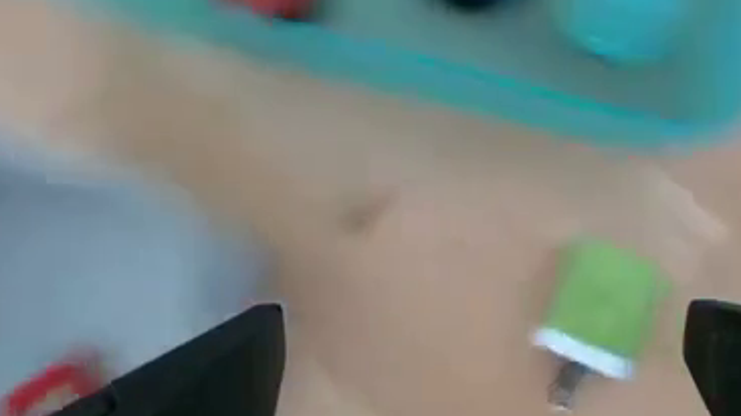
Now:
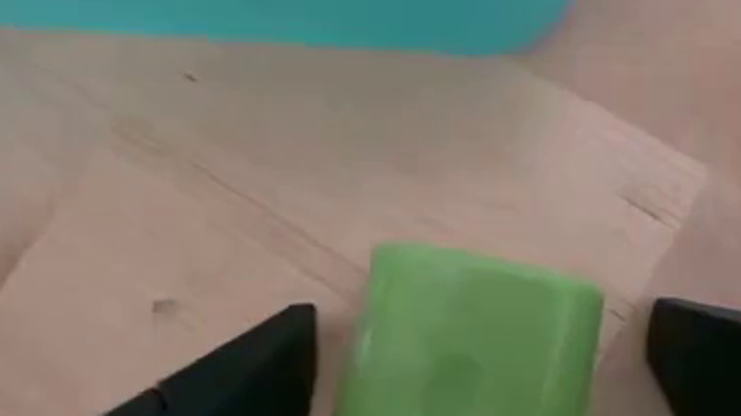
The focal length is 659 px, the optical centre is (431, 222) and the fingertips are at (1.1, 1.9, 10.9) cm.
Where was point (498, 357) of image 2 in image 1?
[620, 294]
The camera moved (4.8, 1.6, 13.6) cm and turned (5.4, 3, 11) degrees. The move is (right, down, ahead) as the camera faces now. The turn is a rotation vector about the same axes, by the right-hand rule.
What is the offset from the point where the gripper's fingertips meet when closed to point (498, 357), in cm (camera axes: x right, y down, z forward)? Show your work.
Same point in image 1: (620, 294)
Lens distortion: small
With the camera's turn undone = (620, 294) rotated by (-5.4, -3, -11) degrees = (602, 322)
Disparity in x = 602 − 498 = 104 px
Pixels from centre = 602 − 431 = 171 px
Depth = (focal length × move right − pixels from centre × move ahead) / disparity = (659 × 4.8 − 171 × 13.6) / 104 = (3163.2 − 2325.6) / 104 = 837.6 / 104 = 8.1 cm
Right of the camera = (x − centre x) × depth / focal length = (498 − 431) × 8.1 / 659 = 0.8 cm
Down from the camera = (y − centre y) × depth / focal length = (357 − 222) × 8.1 / 659 = 1.7 cm
Offset = (right, down, depth) − fingertips = (0.8, 1.7, 8.1) − (1.1, 1.9, 10.9) = (-0.3, -0.2, -2.8) cm
Between the fingers? maybe
